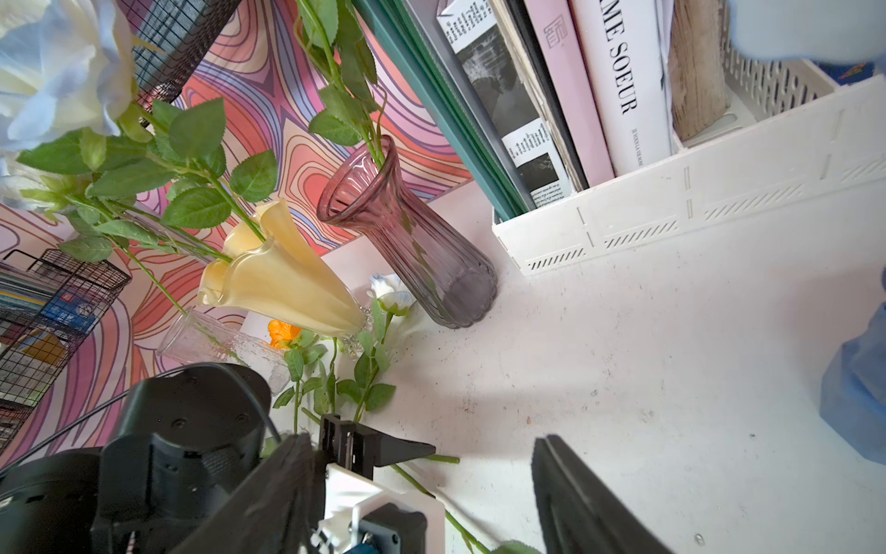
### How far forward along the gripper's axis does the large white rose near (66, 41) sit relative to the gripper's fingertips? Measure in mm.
About 95 mm along the axis.

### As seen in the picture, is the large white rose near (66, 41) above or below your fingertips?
The large white rose near (66, 41) appears above the fingertips in the picture.

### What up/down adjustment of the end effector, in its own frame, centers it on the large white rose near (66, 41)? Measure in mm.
Move 113 mm up.

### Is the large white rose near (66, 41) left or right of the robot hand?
Left, I think.

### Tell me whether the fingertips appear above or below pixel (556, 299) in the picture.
In the picture, the fingertips are below pixel (556, 299).

